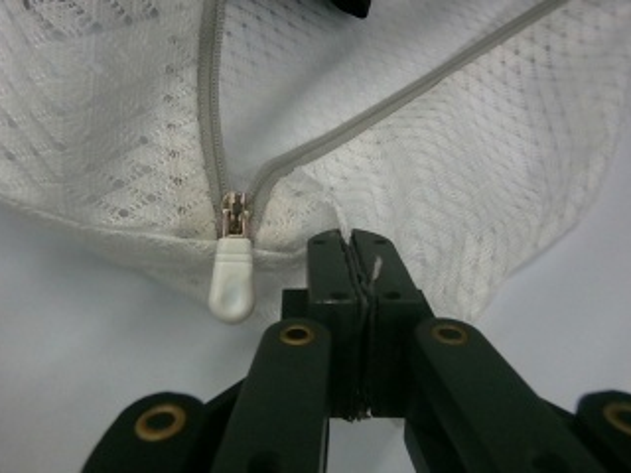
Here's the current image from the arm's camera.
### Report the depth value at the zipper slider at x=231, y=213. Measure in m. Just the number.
0.115

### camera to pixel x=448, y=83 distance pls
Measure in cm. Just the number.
17.2

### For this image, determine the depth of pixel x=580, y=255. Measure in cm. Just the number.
15.6

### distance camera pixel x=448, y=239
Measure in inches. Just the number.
5.5

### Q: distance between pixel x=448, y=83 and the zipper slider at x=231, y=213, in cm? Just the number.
11.0

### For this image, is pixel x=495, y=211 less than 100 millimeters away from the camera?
no

